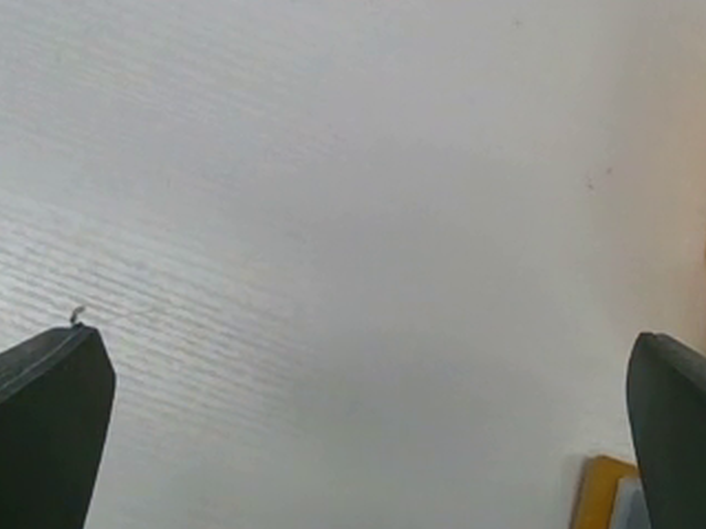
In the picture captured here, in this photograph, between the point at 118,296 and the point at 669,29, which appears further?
the point at 669,29

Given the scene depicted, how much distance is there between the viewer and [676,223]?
0.379 m

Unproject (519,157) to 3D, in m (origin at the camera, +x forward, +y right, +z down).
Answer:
(0.362, 0.064, -0.041)

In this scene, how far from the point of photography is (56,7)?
318 millimetres

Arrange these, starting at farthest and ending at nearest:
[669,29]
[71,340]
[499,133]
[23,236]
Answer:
[669,29] > [499,133] > [23,236] > [71,340]

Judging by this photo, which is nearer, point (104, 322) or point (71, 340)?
point (71, 340)

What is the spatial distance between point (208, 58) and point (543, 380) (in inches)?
6.52

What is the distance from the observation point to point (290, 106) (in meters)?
0.337

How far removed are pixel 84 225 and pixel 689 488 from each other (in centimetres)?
23.4

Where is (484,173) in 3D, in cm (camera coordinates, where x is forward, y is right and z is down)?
(35.6, 4.9, -3.4)

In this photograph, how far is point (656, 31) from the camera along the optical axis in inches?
15.45

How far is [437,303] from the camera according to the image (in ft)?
1.119

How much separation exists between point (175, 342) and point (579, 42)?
0.653 ft

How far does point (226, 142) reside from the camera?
328 millimetres

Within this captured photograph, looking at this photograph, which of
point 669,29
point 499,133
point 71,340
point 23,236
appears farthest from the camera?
point 669,29

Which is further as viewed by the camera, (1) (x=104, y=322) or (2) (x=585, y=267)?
(2) (x=585, y=267)

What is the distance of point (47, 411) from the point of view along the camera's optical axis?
0.417ft

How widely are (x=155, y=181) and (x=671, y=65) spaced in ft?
0.718

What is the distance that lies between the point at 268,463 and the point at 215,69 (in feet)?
0.442

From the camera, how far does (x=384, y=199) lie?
34.2cm

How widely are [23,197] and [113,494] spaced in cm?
9.7

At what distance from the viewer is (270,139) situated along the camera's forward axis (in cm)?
33.3

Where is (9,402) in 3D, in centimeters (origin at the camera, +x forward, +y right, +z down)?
(11.5, -4.0, 1.6)
